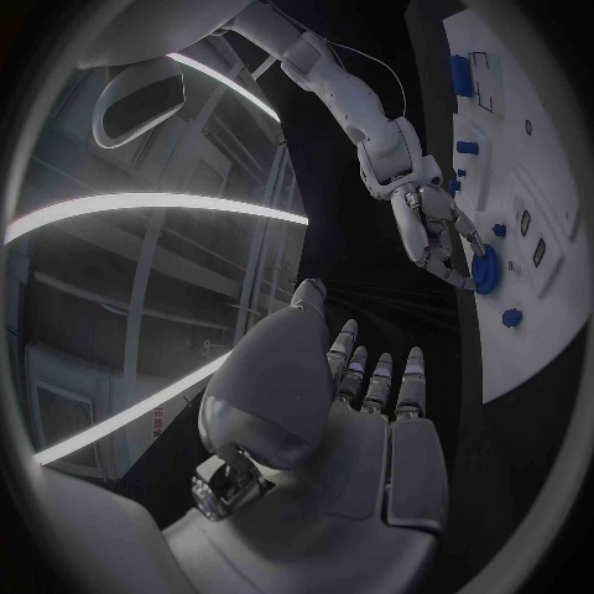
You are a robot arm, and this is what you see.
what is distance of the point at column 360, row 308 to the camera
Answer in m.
That's 0.972 m.
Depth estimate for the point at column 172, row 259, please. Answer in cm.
The depth is 167.3 cm.
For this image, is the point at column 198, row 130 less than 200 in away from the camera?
Yes
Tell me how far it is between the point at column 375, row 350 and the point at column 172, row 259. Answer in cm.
Roughly 217.6 cm in a straight line.
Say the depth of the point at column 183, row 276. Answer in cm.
179.1 cm, roughly.
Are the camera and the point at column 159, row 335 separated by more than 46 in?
Yes
